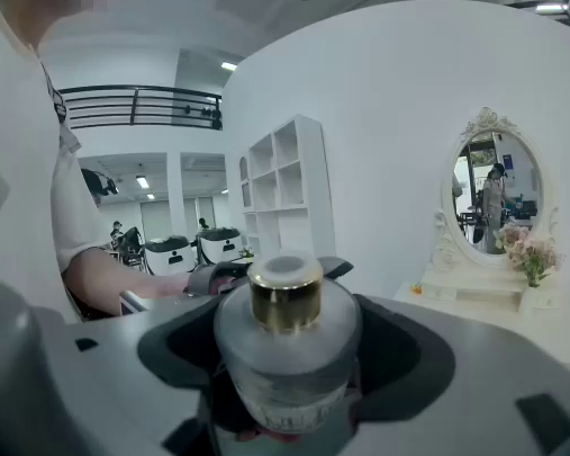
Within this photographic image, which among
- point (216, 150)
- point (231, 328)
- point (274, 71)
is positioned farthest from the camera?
point (216, 150)

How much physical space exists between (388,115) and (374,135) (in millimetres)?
140

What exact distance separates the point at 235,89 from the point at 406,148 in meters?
2.655

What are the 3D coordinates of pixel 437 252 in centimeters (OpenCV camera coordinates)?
(74.6, 13.4, 65.8)

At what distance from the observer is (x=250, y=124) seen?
74.57 inches

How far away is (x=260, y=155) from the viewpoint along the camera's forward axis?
59.94 inches

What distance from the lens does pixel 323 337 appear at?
75 mm

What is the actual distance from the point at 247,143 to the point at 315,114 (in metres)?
1.150

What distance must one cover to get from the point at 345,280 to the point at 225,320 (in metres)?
1.266

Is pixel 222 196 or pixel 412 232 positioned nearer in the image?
pixel 412 232

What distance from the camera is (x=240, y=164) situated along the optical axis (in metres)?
1.669

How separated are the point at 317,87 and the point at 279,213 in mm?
1164

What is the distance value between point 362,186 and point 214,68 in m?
4.620

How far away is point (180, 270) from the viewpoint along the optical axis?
1707 millimetres

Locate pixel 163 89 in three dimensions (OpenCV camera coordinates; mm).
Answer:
(-2203, -2421, 2084)

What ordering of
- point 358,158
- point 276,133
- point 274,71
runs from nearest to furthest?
point 358,158
point 276,133
point 274,71

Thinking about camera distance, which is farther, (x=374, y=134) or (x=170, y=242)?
(x=170, y=242)

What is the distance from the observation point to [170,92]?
2.193 meters

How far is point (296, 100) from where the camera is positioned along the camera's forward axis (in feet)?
4.076

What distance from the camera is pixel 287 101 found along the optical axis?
132.8cm

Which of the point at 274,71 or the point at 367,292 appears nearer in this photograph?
the point at 367,292

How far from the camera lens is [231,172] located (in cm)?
256.0

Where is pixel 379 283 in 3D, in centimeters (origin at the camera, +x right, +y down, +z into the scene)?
(60.1, 36.1, 98.2)
